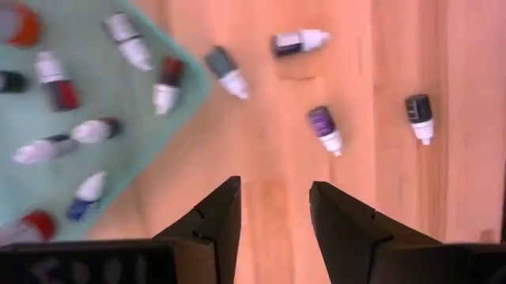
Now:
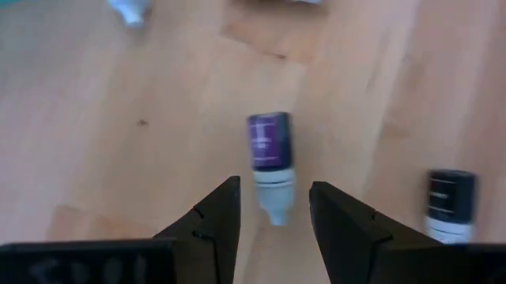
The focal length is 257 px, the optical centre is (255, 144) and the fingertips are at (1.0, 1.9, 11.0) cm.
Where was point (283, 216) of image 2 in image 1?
[340, 151]
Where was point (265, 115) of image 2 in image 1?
[315, 111]
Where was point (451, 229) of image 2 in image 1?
[423, 125]
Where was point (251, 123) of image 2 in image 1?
[311, 118]
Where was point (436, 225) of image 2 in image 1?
[415, 126]
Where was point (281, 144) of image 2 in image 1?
[328, 122]
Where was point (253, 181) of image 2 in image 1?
[319, 141]
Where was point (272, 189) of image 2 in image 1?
[330, 142]
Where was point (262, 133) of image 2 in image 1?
[319, 121]
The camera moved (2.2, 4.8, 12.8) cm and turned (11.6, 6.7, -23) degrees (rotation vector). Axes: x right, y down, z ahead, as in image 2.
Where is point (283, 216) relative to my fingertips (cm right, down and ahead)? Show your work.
Same point in image 1: (340, 151)
Lens distortion: small, but the point shifts too little to triangulate reliably
Depth by eye ≈ 11.1 cm
Right of the camera = (x − centre x) × depth / focal length = (283 − 255) × 11.1 / 257 = 1.2 cm
Down from the camera = (y − centre y) × depth / focal length = (216 − 144) × 11.1 / 257 = 3.1 cm
From the fingertips = (right, down, depth) − fingertips = (1.2, 3.1, 11.1) − (1.0, 1.9, 11.0) = (0.2, 1.2, 0.1) cm
If I closed now, would that point be between the fingertips? maybe
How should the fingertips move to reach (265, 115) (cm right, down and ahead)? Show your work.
Same point in image 1: (315, 111)
Lens distortion: small
Corrected for the turn = (315, 111) rotated by (-11.6, -6.7, 23) degrees = (283, 182)
Parallax in y = 182 − 115 = 67 px
Pixels from centre = 182 − 144 = 38 px
Depth = (focal length × move down − pixels from centre × move ahead) / parallax = (257 × 4.8 − 38 × 12.8) / 67 = (1233.6 − 486.4) / 67 = 747.2 / 67 = 11.2 cm
Right of the camera = (x − centre x) × depth / focal length = (265 − 255) × 11.2 / 257 = 0.4 cm
Down from the camera = (y − centre y) × depth / focal length = (115 − 144) × 11.2 / 257 = -1.3 cm
From the fingertips = (right, down, depth) − fingertips = (0.4, -1.3, 11.2) − (1.0, 1.9, 11.0) = (-0.6, -3.2, 0.2) cm
If I closed now, would that point be between the fingertips? no
